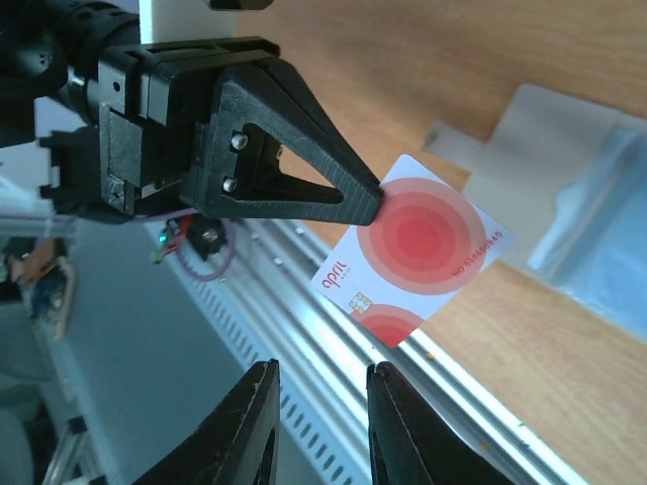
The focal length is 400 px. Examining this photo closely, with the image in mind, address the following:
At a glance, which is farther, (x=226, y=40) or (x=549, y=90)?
(x=549, y=90)

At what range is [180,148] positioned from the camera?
15.7 centimetres

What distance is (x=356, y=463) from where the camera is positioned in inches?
12.71

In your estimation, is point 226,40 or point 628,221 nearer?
point 226,40

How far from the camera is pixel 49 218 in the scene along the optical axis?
0.719 metres

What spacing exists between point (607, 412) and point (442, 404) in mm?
101

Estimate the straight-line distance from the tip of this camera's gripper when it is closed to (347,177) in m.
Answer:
0.087

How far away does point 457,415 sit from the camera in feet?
0.911

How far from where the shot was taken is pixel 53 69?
172 millimetres

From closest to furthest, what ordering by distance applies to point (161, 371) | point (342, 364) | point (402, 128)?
point (402, 128) → point (342, 364) → point (161, 371)

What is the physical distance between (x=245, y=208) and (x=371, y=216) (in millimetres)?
55

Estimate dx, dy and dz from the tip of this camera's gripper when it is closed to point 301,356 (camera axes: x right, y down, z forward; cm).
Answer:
(-1.8, 7.3, 27.0)

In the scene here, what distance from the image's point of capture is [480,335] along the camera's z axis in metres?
0.265

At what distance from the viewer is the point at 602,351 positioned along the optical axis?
22.2 centimetres

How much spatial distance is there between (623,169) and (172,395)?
512 mm

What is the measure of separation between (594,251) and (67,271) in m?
0.794

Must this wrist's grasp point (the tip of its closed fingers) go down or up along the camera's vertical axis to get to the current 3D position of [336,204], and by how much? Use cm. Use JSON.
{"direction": "up", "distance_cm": 4.8}

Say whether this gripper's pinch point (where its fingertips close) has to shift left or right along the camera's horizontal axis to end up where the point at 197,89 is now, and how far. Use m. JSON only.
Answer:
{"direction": "left", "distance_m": 0.044}

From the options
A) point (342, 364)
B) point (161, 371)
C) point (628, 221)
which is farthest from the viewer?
point (161, 371)

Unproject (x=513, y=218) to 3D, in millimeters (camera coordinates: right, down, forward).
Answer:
(121, -13, 249)

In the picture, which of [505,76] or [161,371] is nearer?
[505,76]

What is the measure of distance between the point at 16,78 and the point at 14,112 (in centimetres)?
2.9

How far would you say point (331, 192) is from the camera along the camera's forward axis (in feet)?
0.584

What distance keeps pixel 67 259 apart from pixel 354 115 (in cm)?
65.9

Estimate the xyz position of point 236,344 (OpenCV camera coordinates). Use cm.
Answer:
(-9.0, 11.1, 42.4)

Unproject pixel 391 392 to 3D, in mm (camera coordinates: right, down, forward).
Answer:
(14, 29, 76)

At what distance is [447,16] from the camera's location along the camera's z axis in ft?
0.930
